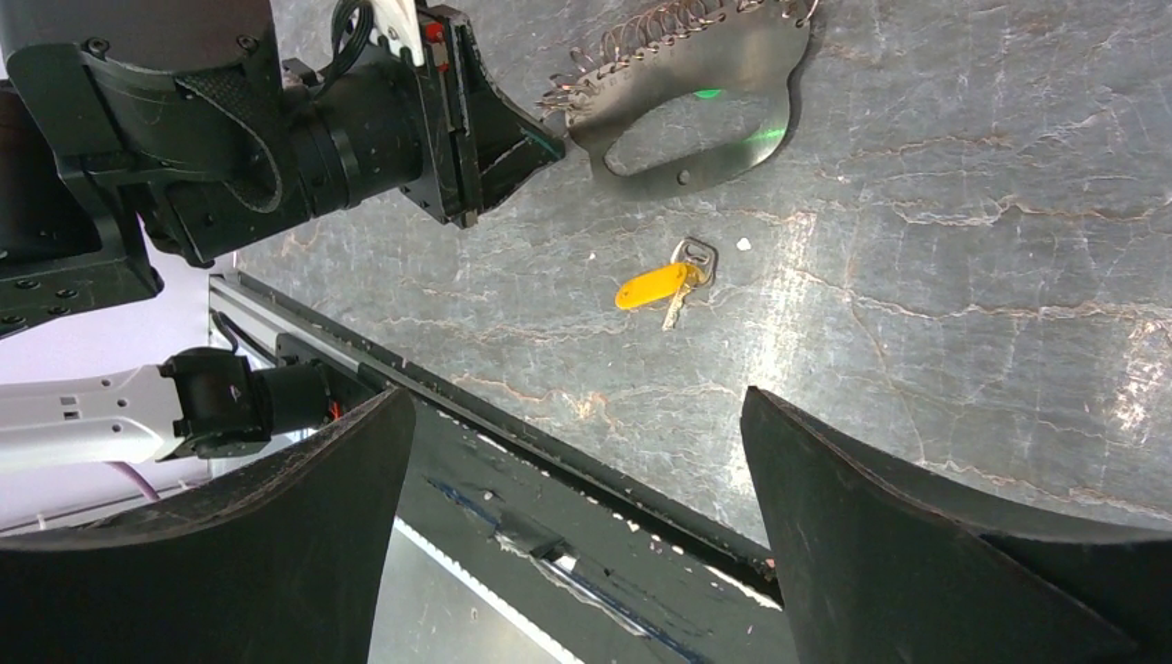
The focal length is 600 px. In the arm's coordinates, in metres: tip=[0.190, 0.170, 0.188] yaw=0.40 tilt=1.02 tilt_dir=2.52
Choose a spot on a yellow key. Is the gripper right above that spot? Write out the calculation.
Yellow key: pixel (657, 284)
Where the gripper would land: (817, 347)
Gap right in the picture ≈ -0.082 m
Gap up in the picture ≈ 0.032 m
Picture right, in the arm's axes = (cos(yaw), sin(yaw)) = (cos(0.40), sin(0.40)) = (0.921, 0.389)
Picture up, in the arm's axes = (-sin(yaw), cos(yaw)) = (-0.389, 0.921)
Move = gap right × picture right + gap up × picture up = -0.082 × (0.921, 0.389) + 0.032 × (-0.389, 0.921) = (-0.088, -0.002) m
Target = tip + move = (0.190, 0.170) + (-0.088, -0.002) = (0.102, 0.168) m
Length of the move = √((-0.088)² + (-0.002)²) = 0.088 m
Lined up (within 0.02 m)? 0.088 ≥ 0.02, so no
